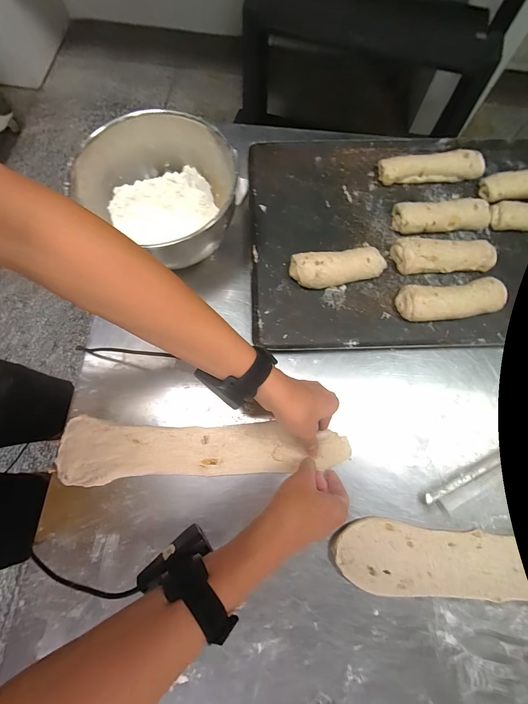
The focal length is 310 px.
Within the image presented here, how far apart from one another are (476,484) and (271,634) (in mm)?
326

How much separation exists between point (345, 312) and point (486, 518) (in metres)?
0.335

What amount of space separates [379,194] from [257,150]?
0.229 metres

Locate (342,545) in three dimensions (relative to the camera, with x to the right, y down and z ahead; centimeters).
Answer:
(9.8, 24.2, 39.2)

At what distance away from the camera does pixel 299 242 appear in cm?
52.1

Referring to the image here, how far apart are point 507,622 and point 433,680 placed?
0.114 metres

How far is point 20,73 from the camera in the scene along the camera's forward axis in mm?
1442

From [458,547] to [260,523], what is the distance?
28.8 centimetres

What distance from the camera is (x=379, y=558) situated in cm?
39.1

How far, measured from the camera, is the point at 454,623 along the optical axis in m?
0.378

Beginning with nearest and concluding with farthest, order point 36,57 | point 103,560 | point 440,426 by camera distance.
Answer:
point 103,560 < point 440,426 < point 36,57

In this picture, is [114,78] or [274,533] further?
[114,78]

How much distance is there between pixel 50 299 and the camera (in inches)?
48.12

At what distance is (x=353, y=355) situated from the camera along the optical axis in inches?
18.53

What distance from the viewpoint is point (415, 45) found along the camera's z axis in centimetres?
102.5

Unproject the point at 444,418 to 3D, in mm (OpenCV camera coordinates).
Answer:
(263, 96, 456)

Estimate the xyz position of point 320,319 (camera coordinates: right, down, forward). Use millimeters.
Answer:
(88, -51, 483)

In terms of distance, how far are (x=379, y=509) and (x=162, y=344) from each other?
351 mm

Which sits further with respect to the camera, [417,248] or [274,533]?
[417,248]

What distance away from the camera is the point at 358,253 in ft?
1.582

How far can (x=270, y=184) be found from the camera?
0.541 metres

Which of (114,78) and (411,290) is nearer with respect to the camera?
(411,290)

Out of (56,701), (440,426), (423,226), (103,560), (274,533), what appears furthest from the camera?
(423,226)
